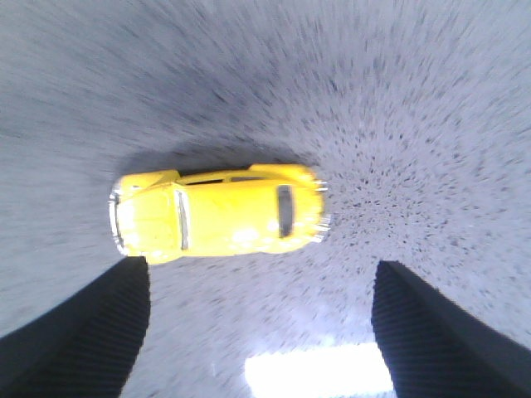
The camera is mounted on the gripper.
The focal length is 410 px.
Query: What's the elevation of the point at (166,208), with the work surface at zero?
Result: 44 mm
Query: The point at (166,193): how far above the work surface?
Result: 43 mm
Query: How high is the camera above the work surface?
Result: 241 mm
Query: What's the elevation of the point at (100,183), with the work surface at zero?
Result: 0 mm
